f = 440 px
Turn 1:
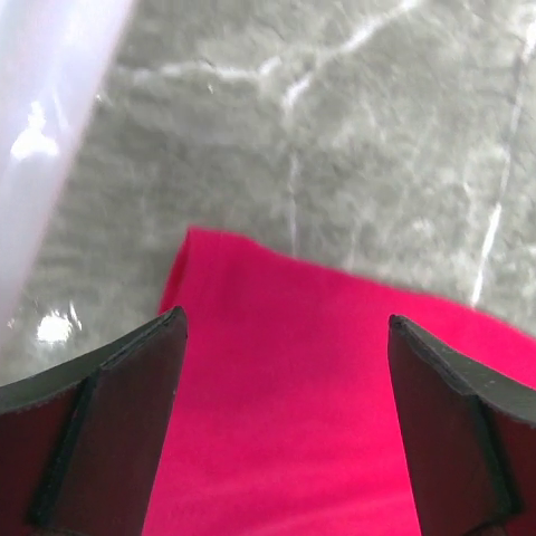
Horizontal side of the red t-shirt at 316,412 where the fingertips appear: left
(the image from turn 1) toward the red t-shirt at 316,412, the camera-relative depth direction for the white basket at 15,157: farther
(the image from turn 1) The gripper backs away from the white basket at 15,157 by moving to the right.
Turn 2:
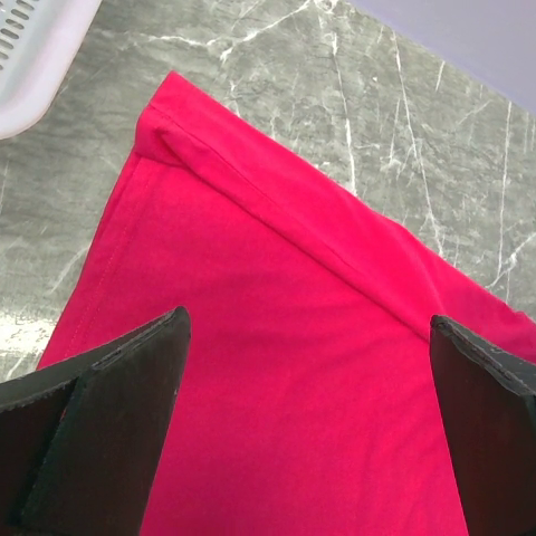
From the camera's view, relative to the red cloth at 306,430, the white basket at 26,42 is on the left.
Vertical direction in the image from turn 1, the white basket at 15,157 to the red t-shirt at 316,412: down.
